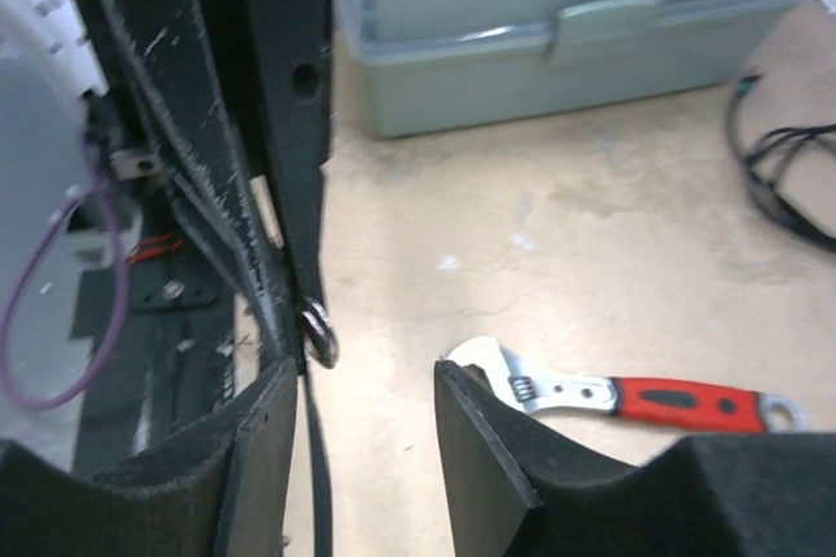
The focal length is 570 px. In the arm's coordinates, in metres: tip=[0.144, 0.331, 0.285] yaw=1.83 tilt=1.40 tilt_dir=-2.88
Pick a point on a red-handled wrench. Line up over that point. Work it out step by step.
Red-handled wrench: at (694, 406)
Spot straight below the gripper: (373, 519)
Error right in the picture ≈ 0.227 m
Error up in the picture ≈ 0.067 m
Picture right, in the arm's axes = (cos(yaw), sin(yaw)) = (cos(1.83), sin(1.83)) = (-0.256, 0.967)
Picture up, in the arm's axes = (-sin(yaw), cos(yaw)) = (-0.967, -0.256)
Move = error right × picture right + error up × picture up = 0.227 × (-0.256, 0.967) + 0.067 × (-0.967, -0.256) = (-0.123, 0.202) m
Goal = tip + move = (0.144, 0.331) + (-0.123, 0.202) = (0.021, 0.533) m
Distance to move = √((-0.123)² + 0.202²) = 0.237 m
Lined up before the move (within 0.02 m)? 0.237 ≥ 0.02, so no
